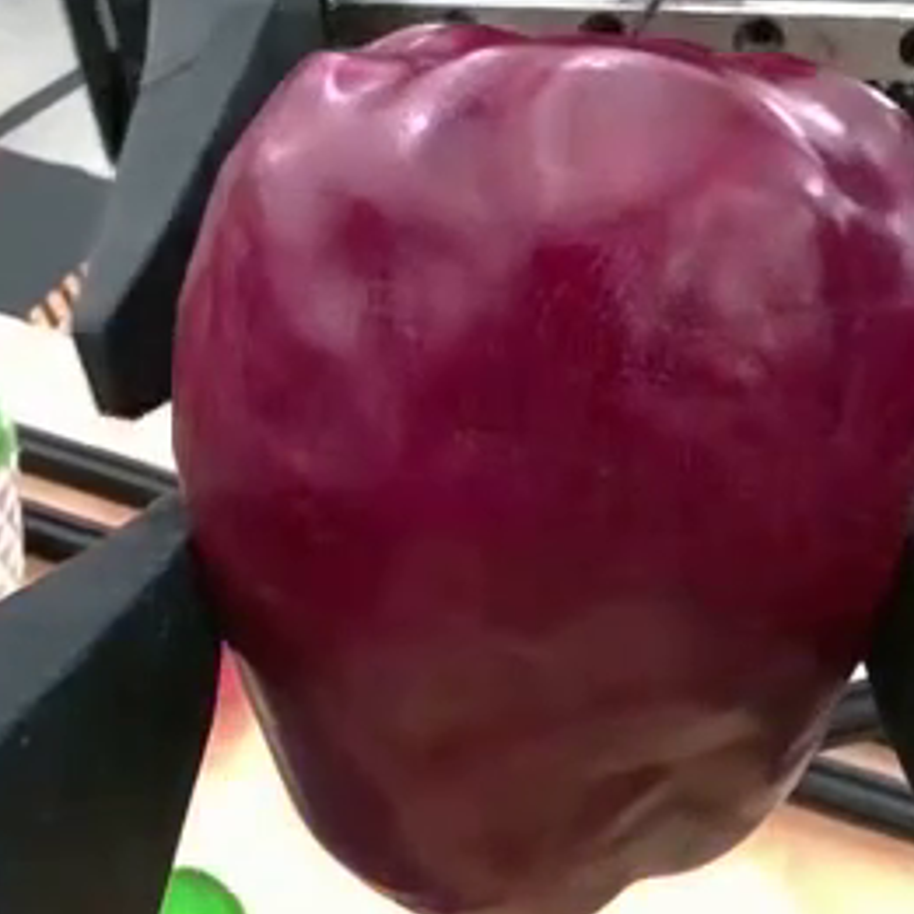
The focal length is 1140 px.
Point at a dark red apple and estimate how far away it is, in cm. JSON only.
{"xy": [569, 330], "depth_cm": 7.4}
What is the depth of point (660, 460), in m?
0.077
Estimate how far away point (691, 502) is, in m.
0.078
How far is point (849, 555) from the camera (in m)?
0.085
